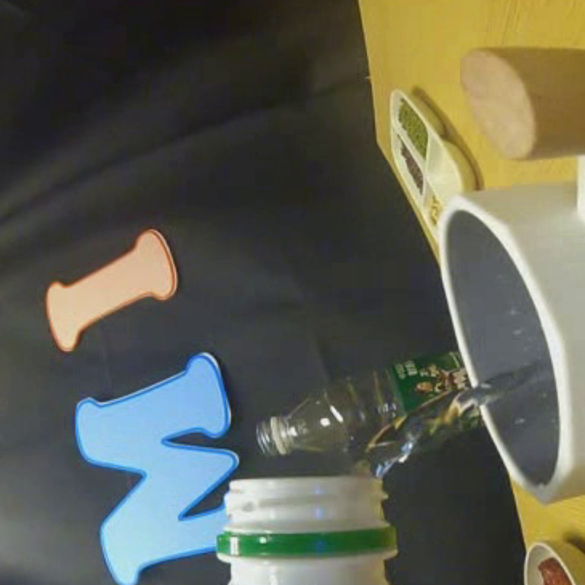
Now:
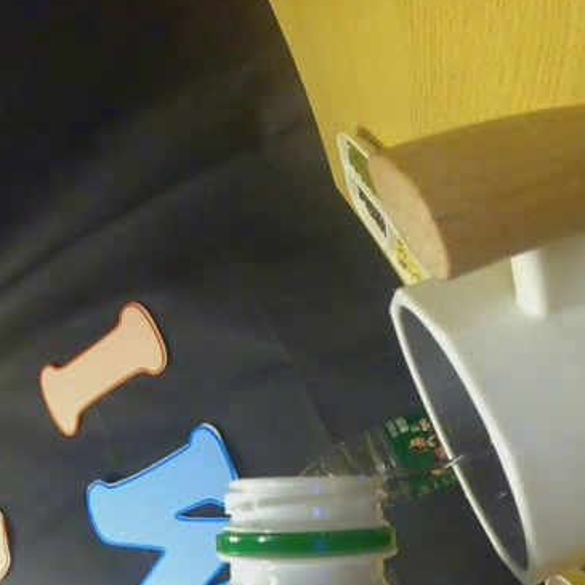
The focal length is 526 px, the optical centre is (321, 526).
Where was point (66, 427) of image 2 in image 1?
[65, 343]
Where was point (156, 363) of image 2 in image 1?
[165, 289]
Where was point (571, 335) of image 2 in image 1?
out of view
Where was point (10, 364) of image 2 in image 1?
[18, 278]
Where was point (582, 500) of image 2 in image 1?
out of view
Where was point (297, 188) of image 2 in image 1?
[341, 137]
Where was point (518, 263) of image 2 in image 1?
out of view
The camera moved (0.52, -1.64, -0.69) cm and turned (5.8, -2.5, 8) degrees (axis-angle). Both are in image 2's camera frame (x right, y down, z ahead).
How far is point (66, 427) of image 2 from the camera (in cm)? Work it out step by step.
Match in image 1: (65, 343)
Lens distortion: too large to triangulate
Depth by eye ~ 89.8 cm
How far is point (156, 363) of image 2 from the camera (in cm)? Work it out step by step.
Match in image 1: (165, 289)
Lens distortion: too large to triangulate
Depth by eye ~ 85.1 cm
